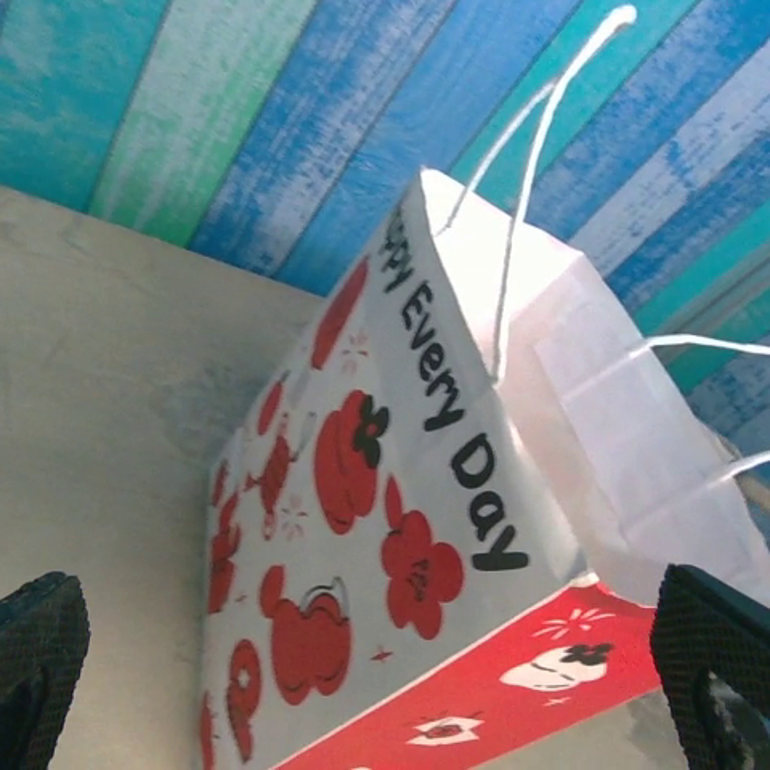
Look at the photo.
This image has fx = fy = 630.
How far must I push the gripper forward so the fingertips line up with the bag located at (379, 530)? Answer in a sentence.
Counting only the direction the gripper points, the bag located at (379, 530) is ahead of the jaw tips by 0.107 m.
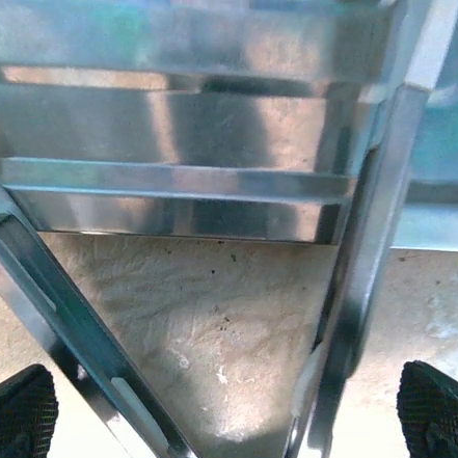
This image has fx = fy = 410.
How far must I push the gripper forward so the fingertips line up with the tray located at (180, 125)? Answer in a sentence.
Counting only the direction the gripper points, the tray located at (180, 125) is ahead of the jaw tips by 0.050 m.
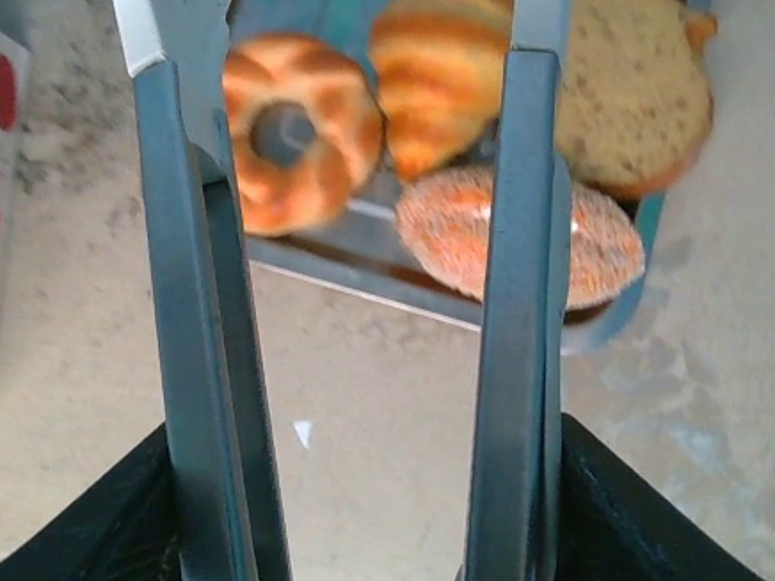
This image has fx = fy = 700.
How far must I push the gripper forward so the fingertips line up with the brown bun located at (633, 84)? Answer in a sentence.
Counting only the direction the gripper points, the brown bun located at (633, 84) is ahead of the jaw tips by 0.251 m.
